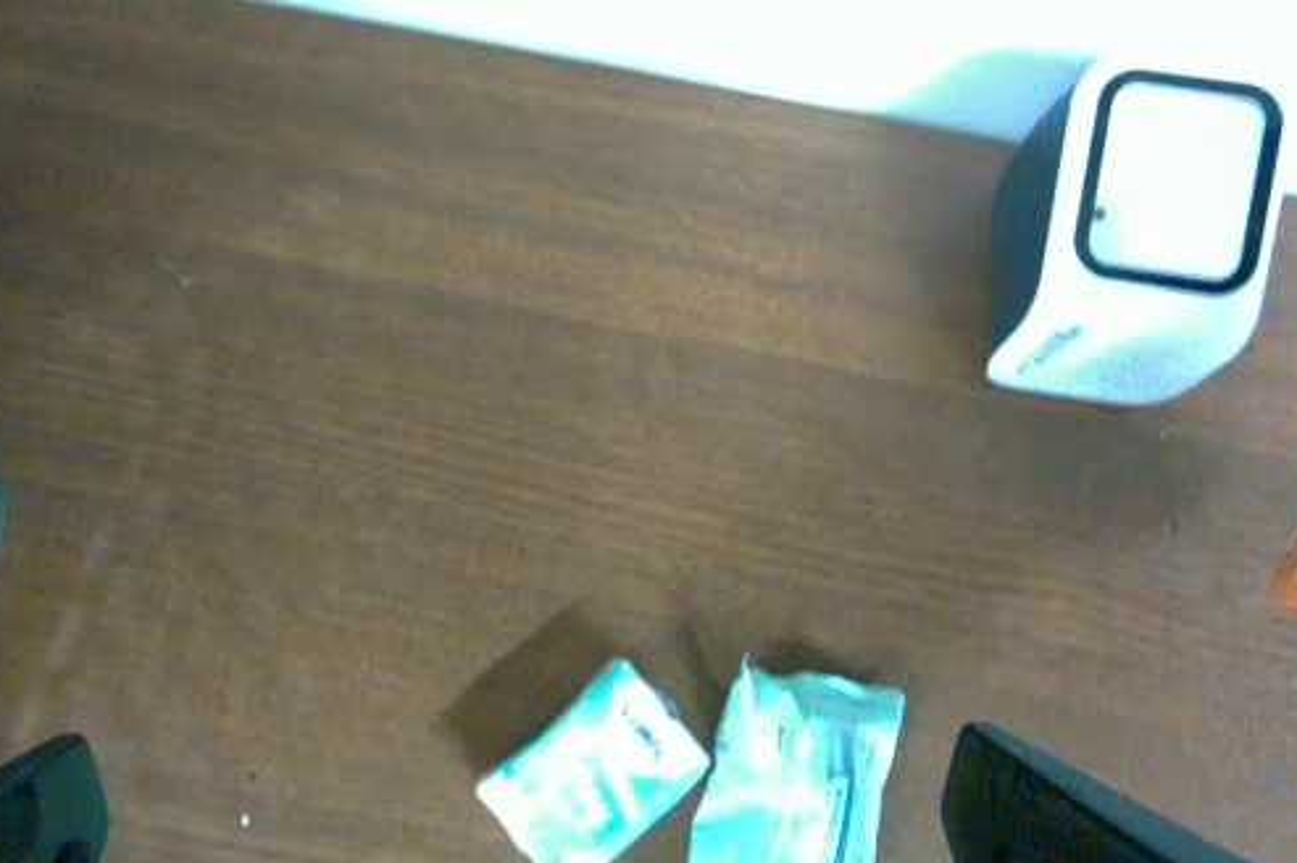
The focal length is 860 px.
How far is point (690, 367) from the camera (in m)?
0.402
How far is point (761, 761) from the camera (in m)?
0.313
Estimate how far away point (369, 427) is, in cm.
38.6
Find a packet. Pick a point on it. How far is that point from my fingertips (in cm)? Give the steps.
Where the fingertips would meet: pixel (522, 777), depth ≈ 9.5 cm
Packet: pixel (601, 774), depth ≈ 31.7 cm
Forward = object depth - fingertip depth = 31.7 - 9.5 = 22.2 cm
Right of the fingertips ≈ 2.7 cm
Down from the fingertips ≈ 7.8 cm
Total distance = √(forward² + right² + down²) = √(22.2² + 2.7² + 7.8²) = 23.7 cm
